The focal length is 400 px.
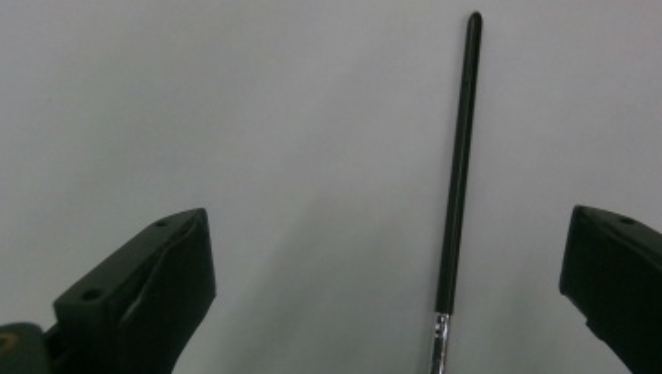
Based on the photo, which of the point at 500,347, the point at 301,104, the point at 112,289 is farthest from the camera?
the point at 301,104

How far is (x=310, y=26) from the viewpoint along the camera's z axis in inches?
6.24

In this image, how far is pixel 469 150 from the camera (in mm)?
144

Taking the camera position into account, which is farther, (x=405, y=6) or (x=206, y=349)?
(x=405, y=6)

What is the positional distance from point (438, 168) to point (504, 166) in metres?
0.02

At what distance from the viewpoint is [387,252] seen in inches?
5.47

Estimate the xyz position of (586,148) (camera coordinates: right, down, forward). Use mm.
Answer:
(95, -14, 143)

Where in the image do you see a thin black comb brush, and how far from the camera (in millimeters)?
[455, 190], 140 millimeters

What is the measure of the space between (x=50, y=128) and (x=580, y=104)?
7.94 inches

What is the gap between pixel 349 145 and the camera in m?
0.15

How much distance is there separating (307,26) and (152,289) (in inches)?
4.81

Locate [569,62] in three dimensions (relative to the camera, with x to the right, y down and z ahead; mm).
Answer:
(93, -48, 150)

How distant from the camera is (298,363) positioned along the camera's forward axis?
13.3 cm

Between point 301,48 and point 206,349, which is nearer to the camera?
point 206,349

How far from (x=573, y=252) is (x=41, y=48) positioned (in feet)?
0.65

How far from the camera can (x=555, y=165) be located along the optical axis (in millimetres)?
142

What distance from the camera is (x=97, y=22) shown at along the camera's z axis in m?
0.16

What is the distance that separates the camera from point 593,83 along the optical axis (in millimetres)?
148
